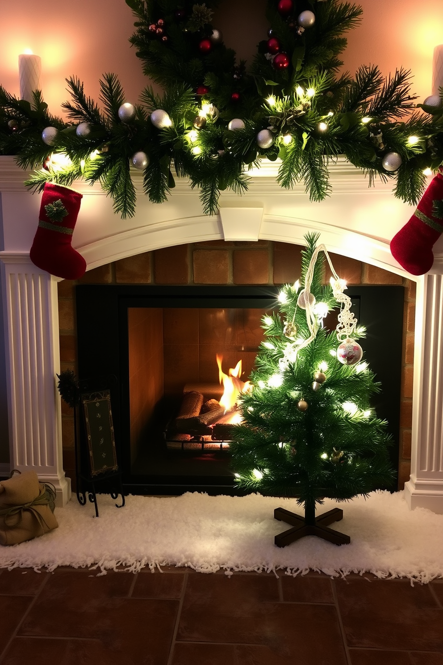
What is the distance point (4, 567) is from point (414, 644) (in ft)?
4.65

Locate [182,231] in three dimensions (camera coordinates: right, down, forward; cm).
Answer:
(-16, -41, 249)

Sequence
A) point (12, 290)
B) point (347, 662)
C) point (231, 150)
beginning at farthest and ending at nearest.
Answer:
1. point (12, 290)
2. point (231, 150)
3. point (347, 662)

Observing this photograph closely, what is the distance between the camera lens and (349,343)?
2150mm

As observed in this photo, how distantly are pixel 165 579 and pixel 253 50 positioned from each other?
2.01 m

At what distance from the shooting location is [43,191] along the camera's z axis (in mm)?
2363

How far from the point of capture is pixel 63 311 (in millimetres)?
2650

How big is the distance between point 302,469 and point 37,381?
117cm

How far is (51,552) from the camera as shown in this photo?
7.45 ft

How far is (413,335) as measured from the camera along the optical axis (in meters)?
2.60

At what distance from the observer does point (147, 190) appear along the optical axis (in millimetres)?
2227

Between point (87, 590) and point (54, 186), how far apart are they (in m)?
1.46

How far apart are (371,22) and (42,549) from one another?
7.82ft

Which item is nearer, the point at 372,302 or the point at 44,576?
the point at 44,576

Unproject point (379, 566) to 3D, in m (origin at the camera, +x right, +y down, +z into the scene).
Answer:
(0.56, 0.83, 2.16)

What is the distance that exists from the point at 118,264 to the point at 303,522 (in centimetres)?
132

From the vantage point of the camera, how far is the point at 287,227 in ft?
8.05

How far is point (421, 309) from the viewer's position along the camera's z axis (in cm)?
245

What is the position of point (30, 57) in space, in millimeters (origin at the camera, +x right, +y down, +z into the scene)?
(-735, -1055, 2332)

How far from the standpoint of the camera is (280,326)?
93.7 inches

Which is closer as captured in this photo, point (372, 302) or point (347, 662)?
point (347, 662)

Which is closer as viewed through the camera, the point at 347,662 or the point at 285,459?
the point at 347,662

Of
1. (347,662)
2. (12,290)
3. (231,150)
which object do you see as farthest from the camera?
(12,290)
